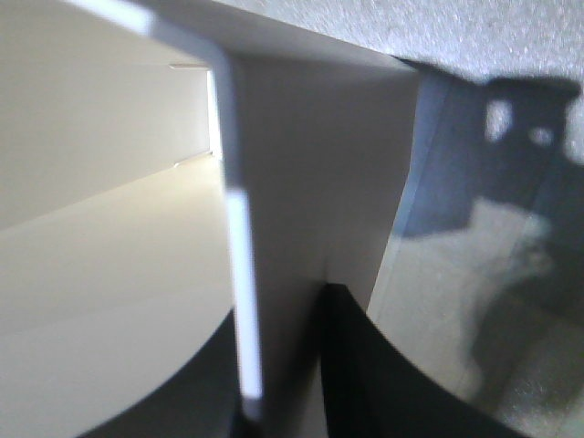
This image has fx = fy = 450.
Of the pair the spot at pixel x=569, y=67 and the spot at pixel x=506, y=348, the one farther out is the spot at pixel x=506, y=348.
Going straight from the spot at pixel x=570, y=404 to the spot at pixel x=19, y=94 covers twenty-eight inches.
The depth of the spot at pixel x=151, y=31 is three inches.
Of the spot at pixel x=19, y=94 and the spot at pixel x=204, y=403, the one in front from the camera's view is the spot at pixel x=204, y=403.
As far as I can tell, the spot at pixel x=570, y=404 is twenty-three inches from the camera.
In this image, the depth of the spot at pixel x=384, y=393 is roughly three inches.
The direct distance between the spot at pixel x=151, y=31 and the spot at pixel x=506, y=348 works out to twenty-six inches.
